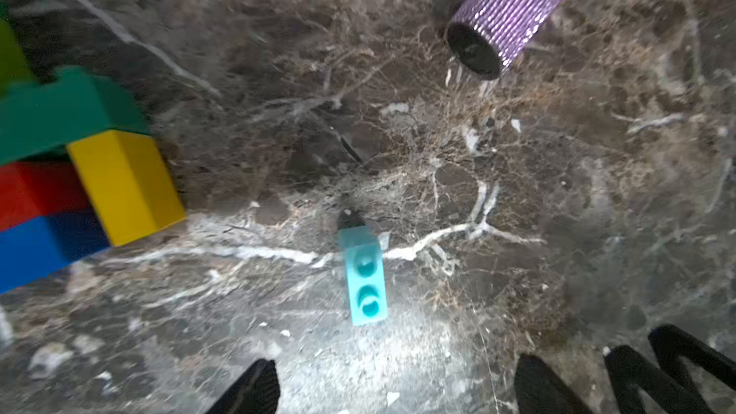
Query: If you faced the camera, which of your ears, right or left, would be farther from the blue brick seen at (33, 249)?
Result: Left.
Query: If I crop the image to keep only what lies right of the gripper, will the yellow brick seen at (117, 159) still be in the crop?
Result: No.
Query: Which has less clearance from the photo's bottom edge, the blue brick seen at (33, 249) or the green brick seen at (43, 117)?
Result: The blue brick.
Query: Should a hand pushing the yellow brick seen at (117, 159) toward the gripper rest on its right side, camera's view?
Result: No.
